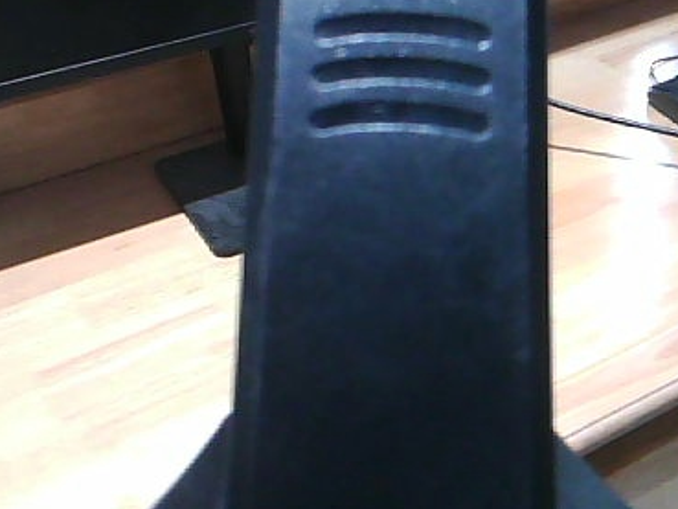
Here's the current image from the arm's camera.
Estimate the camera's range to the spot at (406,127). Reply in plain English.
Estimated at 9.3 cm.
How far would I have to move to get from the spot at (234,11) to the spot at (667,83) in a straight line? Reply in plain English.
Best guess: 43.0 cm.
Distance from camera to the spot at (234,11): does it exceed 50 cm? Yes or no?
yes
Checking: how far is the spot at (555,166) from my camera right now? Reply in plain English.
I'd estimate 79.8 cm.
